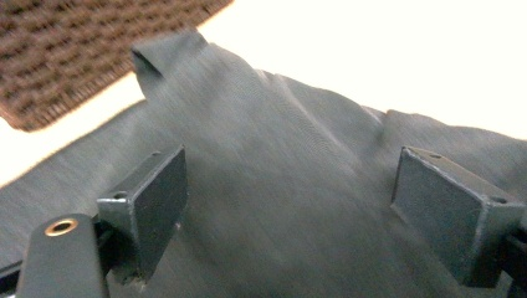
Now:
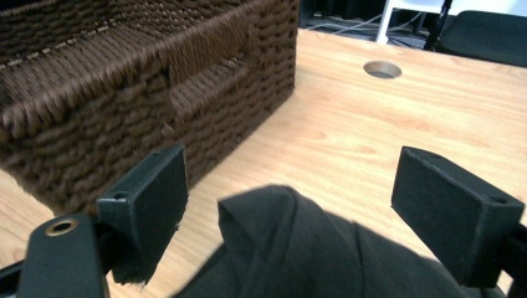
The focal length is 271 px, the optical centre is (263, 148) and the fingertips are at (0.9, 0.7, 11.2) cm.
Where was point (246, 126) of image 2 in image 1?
[180, 21]
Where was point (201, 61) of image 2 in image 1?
out of view
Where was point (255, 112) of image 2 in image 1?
[189, 8]
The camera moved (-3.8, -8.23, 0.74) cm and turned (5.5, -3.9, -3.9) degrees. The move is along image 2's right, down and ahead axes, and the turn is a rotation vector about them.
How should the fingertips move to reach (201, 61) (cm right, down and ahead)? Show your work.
In image 1: out of view, so can't triangulate
Estimated depth ≈ 18.0 cm
Right of the camera = (x - centre x) · depth / focal length = (201 - 263) · 18.0 / 271 = -4.1 cm
Down from the camera = (y - centre y) · depth / focal length = (61 - 148) · 18.0 / 271 = -5.8 cm
Offset = (right, down, depth) - fingertips = (-4.1, -5.8, 18.0) - (0.9, 0.7, 11.2) = (-5.0, -6.5, 6.8) cm
Is that point where the fingertips would close? no
